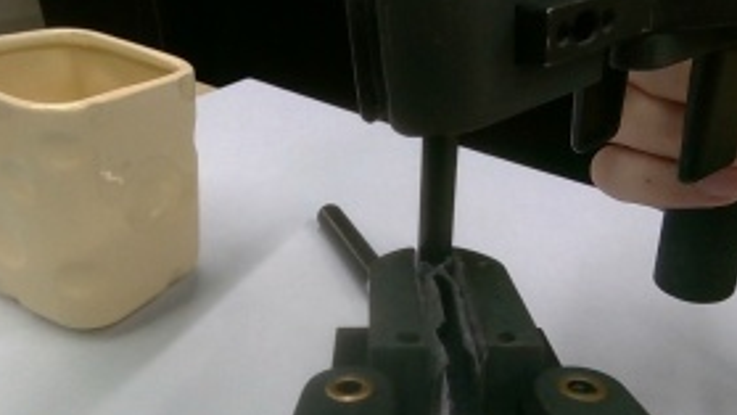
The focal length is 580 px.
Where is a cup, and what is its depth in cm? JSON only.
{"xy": [25, 146], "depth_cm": 20.1}
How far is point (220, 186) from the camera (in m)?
0.388
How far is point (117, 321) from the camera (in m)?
0.262
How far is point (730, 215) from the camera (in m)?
0.161
